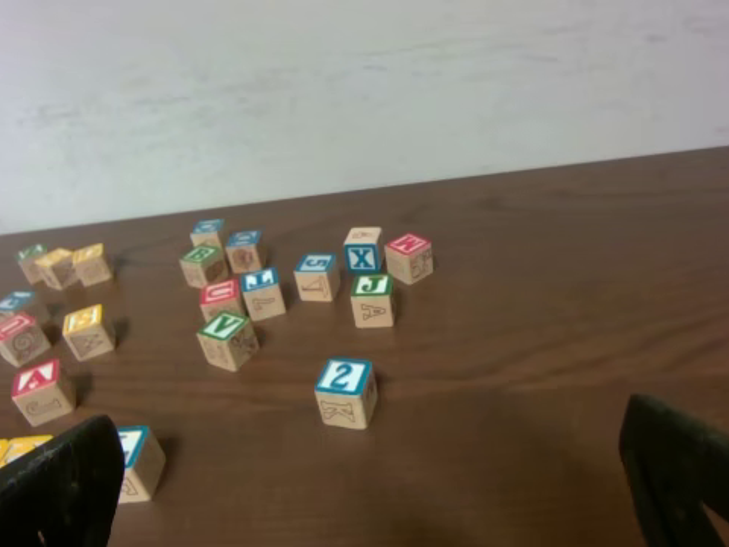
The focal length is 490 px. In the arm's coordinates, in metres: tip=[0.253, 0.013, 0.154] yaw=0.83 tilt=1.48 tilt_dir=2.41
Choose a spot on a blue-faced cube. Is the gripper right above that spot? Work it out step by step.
Blue-faced cube: pixel (260, 281)
Where the gripper would land: below the picture
Offset right in the picture ≈ -0.101 m
Offset up in the picture ≈ 0.286 m
Picture right, in the arm's axes = (cos(yaw), sin(yaw)) = (cos(0.83), sin(0.83)) = (0.675, 0.738)
Picture up, in the arm's axes = (-sin(yaw), cos(yaw)) = (-0.738, 0.675)
Move = offset right × picture right + offset up × picture up = -0.101 × (0.675, 0.738) + 0.286 × (-0.738, 0.675) = (-0.279, 0.119) m
Goal = tip + move = (0.253, 0.013) + (-0.279, 0.119) = (-0.026, 0.132) m
Distance to move = √((-0.279)² + 0.119²) = 0.303 m
Lined up (within 0.02 m)? 0.303 ≥ 0.02, so no
